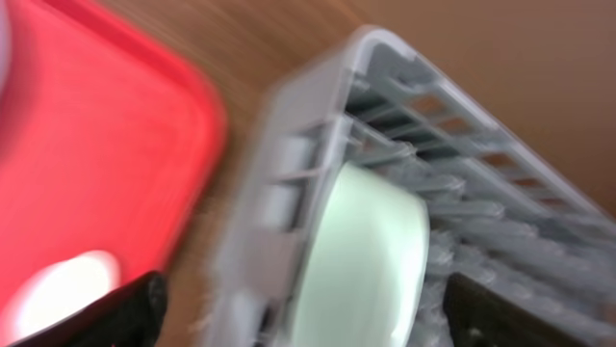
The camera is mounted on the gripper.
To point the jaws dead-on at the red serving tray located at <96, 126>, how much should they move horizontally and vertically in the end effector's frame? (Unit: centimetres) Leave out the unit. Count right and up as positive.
-12.3, 2.0
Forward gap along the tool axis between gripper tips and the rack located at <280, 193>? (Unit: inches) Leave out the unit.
3.1
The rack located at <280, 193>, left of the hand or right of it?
left
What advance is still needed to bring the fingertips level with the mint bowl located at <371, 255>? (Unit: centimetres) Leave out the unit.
3.8
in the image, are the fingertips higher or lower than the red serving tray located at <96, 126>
lower
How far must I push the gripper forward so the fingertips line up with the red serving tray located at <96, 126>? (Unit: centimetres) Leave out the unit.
10.4
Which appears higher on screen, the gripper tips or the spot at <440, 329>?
the gripper tips
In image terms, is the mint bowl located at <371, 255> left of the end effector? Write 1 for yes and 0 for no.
0
